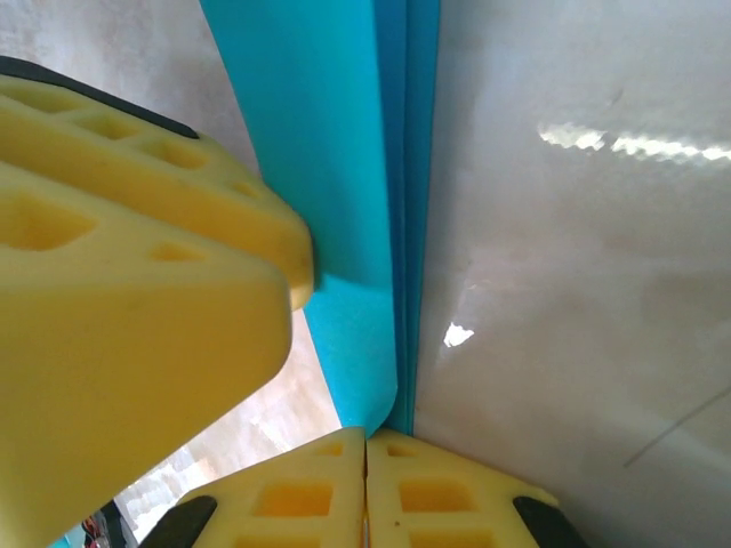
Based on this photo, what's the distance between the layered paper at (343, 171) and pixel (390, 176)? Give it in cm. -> 0.9
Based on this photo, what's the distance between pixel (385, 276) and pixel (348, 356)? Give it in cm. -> 2.1
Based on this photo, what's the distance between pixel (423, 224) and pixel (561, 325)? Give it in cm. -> 2.4
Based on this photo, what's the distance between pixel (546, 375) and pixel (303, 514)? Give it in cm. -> 4.4
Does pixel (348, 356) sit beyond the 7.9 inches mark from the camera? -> No.
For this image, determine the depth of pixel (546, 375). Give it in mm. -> 62
